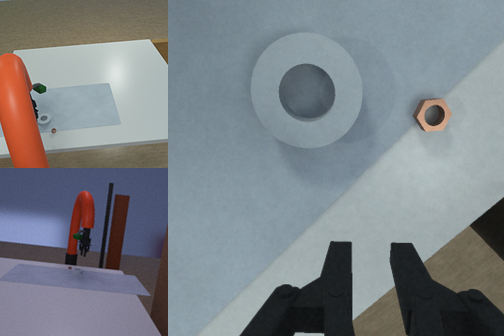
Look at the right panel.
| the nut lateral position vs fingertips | right 2.0 inches |
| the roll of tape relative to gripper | left 2.0 inches; up 2.5 inches; forward 2.5 inches |
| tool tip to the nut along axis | 3.3 inches |
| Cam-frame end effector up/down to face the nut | up |
